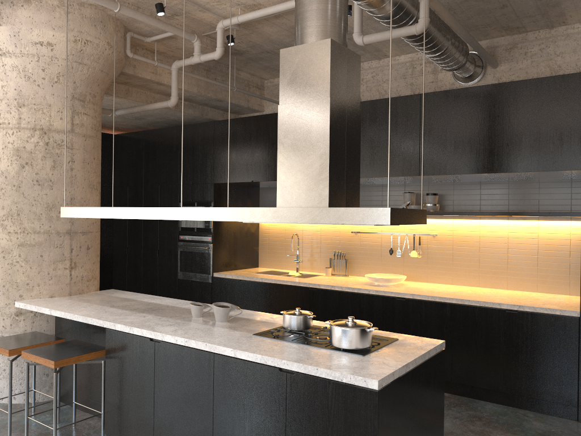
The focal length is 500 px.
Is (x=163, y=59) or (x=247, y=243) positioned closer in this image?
(x=163, y=59)

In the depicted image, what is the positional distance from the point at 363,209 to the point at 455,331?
2797 mm

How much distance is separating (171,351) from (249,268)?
4.21 m

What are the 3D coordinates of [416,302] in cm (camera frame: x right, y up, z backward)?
(129, -87, -518)

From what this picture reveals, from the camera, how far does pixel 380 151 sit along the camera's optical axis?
5422 mm

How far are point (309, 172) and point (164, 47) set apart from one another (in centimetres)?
362

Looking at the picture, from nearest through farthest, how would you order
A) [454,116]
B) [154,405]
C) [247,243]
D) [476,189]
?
[154,405], [454,116], [476,189], [247,243]

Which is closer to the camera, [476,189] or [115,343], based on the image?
[115,343]

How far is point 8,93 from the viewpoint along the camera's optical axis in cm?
457

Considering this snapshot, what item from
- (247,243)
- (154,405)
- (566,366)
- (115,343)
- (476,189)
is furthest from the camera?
(247,243)

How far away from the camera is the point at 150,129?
331 inches

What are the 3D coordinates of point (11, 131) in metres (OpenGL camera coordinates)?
(-2.54, 0.79, -4.57)

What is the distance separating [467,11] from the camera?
4981 millimetres

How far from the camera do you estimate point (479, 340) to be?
4819 millimetres

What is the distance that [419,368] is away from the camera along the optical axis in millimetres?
2882

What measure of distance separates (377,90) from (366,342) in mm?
4395

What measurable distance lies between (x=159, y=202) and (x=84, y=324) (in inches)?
129

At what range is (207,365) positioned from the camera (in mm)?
3089

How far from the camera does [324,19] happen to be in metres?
3.04

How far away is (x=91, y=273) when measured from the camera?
501cm

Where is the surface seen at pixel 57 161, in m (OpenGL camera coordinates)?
(-2.17, 0.53, -4.68)

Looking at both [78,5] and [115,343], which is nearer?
[115,343]

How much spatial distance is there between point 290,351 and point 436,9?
118 inches
